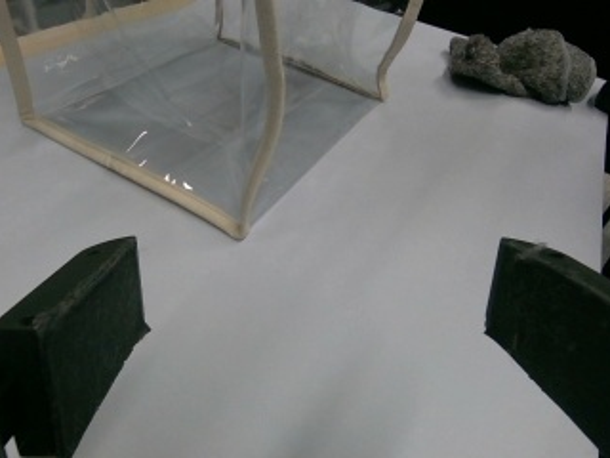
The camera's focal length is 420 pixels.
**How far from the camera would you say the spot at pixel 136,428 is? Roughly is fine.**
18 centimeters

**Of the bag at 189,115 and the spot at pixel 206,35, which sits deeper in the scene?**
the spot at pixel 206,35

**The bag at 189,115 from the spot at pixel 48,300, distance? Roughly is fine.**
31 centimeters

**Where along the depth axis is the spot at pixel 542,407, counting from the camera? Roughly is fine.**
22 centimeters

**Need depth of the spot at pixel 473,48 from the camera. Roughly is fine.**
47 centimeters

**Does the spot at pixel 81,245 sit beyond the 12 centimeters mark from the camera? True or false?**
true

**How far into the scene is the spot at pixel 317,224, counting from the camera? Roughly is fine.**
29 centimeters

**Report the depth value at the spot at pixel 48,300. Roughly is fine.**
6 centimeters

